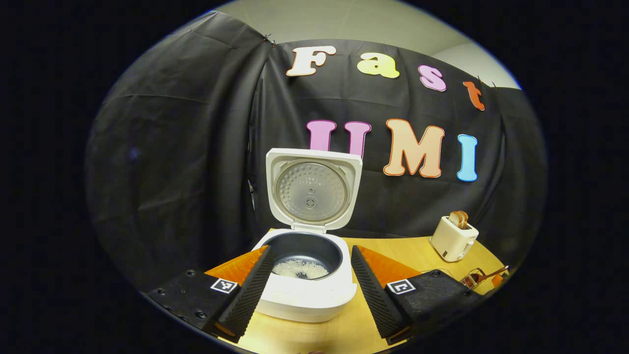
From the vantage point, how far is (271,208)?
42.7 centimetres

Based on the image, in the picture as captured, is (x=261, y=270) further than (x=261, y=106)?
No

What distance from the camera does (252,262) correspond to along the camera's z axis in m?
0.107

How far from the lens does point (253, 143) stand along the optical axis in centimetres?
72.8

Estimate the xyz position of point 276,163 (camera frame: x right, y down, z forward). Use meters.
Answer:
(-0.092, -0.046, 0.377)

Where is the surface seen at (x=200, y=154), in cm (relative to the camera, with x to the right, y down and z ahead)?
(-44.8, -11.4, 49.1)

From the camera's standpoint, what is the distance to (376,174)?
2.439 feet

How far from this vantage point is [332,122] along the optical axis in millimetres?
739

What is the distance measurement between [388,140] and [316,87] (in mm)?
493

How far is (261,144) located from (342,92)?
51.2cm

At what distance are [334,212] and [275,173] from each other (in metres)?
0.197

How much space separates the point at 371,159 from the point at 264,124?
56.7cm

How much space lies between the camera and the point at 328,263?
0.388m

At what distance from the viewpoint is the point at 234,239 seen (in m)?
0.673

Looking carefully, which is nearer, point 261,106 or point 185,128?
point 185,128

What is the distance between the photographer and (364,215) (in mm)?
800

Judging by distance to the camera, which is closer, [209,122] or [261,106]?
[209,122]
